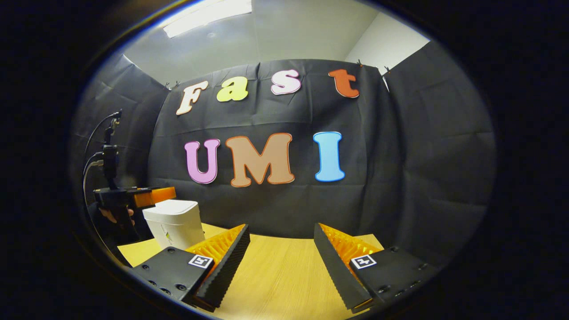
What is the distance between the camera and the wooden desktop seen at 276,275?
Approx. 395 mm.
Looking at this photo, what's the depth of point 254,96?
Approx. 778 mm.
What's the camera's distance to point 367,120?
Approx. 660 mm.
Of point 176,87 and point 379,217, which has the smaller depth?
Point 379,217.
